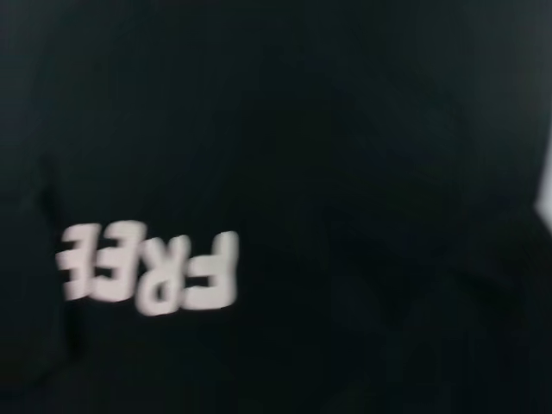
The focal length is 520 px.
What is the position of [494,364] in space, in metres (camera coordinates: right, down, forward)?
(0.091, 0.067, 0.226)

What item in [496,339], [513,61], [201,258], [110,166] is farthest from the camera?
[110,166]

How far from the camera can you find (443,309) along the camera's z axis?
0.241 meters

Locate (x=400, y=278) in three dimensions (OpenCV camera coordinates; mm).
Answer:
(58, 34, 255)

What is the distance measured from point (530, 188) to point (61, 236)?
30.8 cm

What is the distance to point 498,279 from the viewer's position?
0.768 ft

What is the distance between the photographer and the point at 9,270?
0.393 m

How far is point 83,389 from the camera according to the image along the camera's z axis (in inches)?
12.96

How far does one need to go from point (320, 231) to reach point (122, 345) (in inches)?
5.72

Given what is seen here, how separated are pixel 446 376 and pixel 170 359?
15.6 cm

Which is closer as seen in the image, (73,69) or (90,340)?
(90,340)

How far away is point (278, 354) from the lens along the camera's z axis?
0.274 metres

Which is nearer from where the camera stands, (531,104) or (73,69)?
(531,104)

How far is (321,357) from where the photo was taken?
26.3 centimetres

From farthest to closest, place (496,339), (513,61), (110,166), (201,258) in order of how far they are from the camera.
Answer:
1. (110,166)
2. (201,258)
3. (513,61)
4. (496,339)

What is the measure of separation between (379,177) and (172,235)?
13.7cm

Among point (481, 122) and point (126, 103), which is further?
point (126, 103)

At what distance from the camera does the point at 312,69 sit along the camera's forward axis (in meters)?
0.321

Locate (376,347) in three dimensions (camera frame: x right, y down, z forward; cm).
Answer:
(4.5, 6.6, 25.0)

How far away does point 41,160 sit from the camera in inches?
16.42

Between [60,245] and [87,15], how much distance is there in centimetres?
20.3

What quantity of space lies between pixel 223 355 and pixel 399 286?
10.5 centimetres

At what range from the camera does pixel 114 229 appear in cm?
35.9
